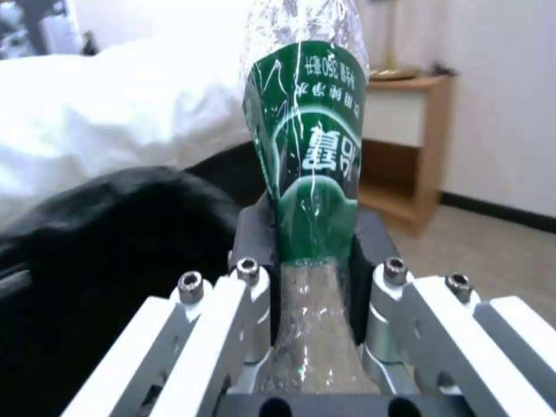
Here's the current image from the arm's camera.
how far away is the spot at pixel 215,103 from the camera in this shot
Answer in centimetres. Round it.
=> 84
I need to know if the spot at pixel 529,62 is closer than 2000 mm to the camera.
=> Yes
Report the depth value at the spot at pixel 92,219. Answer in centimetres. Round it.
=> 26
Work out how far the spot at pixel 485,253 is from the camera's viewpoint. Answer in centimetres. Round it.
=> 102
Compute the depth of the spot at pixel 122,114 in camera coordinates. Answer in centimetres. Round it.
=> 65
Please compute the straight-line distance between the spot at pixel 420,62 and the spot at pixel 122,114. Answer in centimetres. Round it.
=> 120
